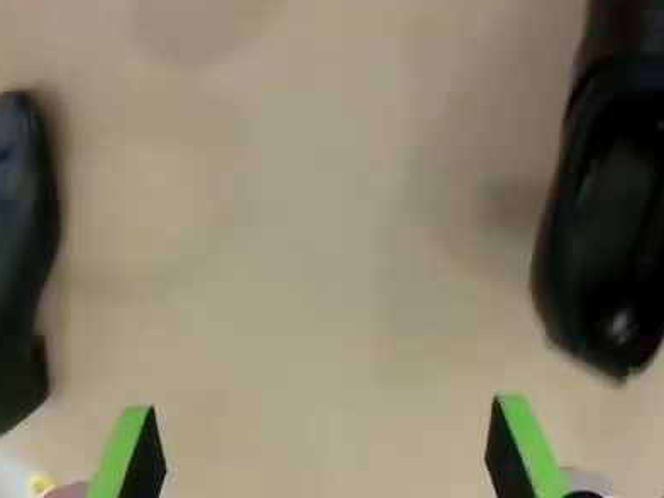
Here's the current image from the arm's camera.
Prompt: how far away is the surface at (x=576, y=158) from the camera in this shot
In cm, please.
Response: 20.8

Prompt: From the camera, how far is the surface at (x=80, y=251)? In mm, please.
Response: 421

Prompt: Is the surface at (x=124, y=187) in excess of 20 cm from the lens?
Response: Yes

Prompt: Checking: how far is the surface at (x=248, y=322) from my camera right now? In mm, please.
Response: 386

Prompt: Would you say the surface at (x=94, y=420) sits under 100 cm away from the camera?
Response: Yes

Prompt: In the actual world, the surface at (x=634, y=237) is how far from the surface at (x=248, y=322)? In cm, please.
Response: 24.4

